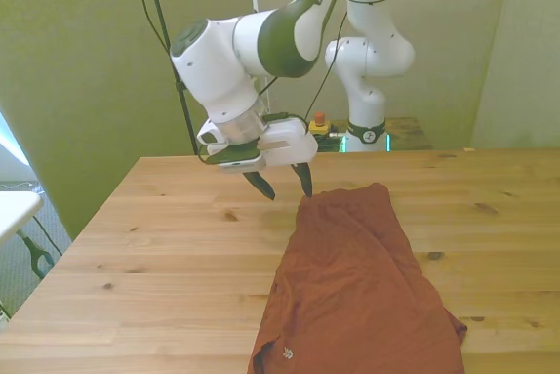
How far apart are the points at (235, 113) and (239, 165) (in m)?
0.143
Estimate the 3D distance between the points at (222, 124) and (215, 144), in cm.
7.8
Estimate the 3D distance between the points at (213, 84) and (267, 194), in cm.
27.8
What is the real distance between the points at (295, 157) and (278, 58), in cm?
17.4
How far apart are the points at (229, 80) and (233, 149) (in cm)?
15.5
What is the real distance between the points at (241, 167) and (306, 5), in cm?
30.9
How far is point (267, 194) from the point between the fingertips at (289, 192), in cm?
4.4
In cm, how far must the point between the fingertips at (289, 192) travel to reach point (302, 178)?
7.4
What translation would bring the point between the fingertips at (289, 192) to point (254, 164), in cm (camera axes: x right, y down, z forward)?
-6.0, -5.3, -6.6
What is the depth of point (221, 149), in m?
0.694
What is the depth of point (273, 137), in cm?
62.9
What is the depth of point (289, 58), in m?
0.541
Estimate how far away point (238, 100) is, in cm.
58.4
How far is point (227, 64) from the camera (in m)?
0.555
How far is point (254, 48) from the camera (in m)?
0.557
